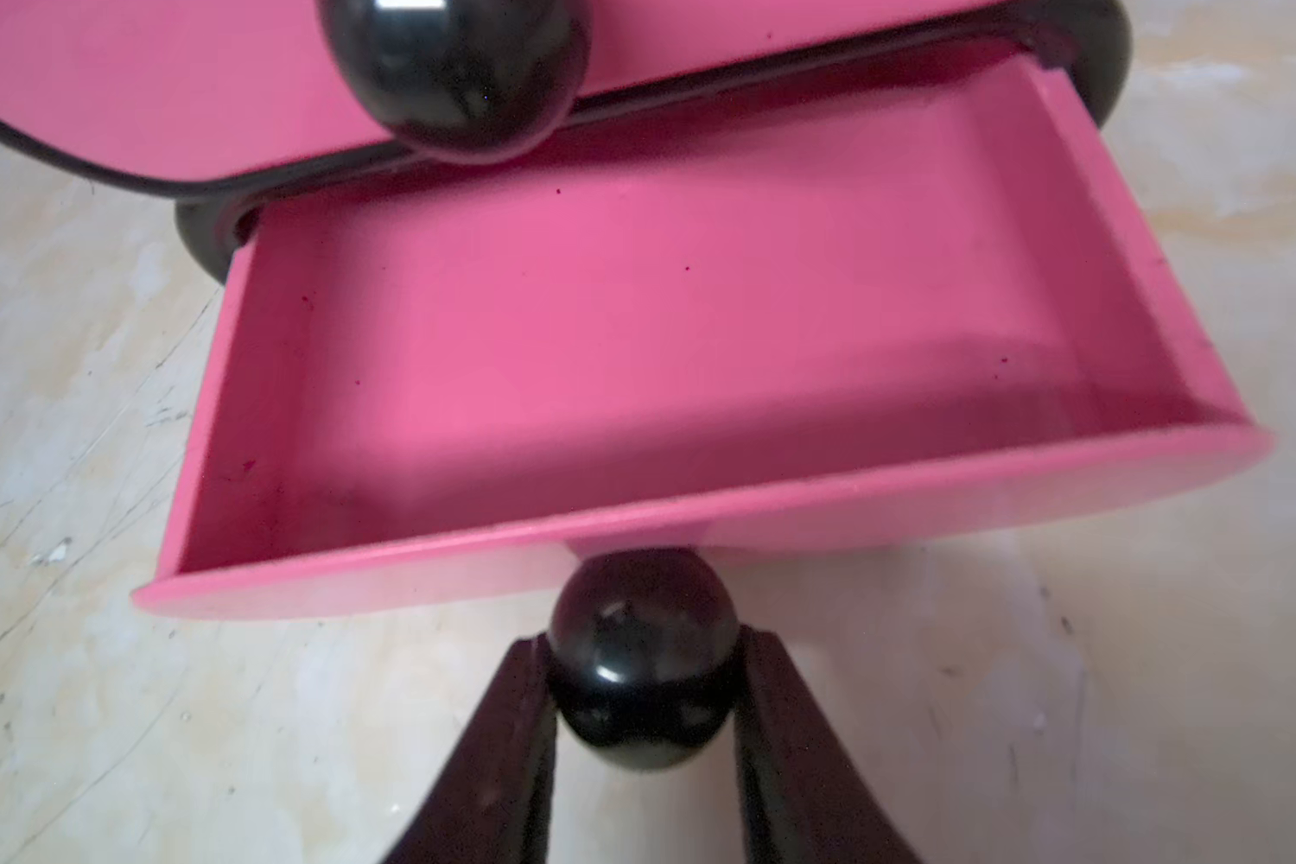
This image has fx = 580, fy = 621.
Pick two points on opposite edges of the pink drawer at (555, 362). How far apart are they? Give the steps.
Physical size ≈ 17.7 cm
Edges: (192, 428), (1160, 253)
Apparent size = √((1160 - 192)² + (428 - 253)²) = 984 px
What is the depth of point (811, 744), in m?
0.072
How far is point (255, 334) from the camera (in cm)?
12.7
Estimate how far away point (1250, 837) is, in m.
0.095
